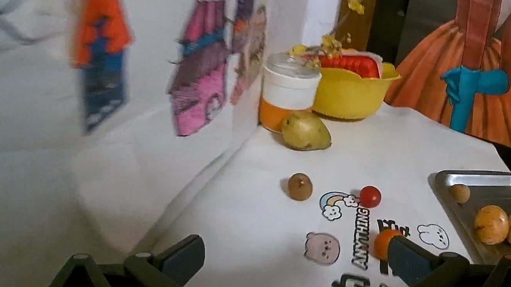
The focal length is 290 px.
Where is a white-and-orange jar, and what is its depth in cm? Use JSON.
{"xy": [290, 84], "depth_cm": 37.6}
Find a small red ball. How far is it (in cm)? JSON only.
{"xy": [369, 193], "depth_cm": 30.2}
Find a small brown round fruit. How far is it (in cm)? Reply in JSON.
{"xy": [492, 220], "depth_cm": 26.0}
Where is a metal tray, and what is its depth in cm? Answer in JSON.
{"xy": [505, 190], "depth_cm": 37.2}
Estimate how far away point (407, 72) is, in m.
0.795
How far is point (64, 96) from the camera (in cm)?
10.2
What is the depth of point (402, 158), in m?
0.424
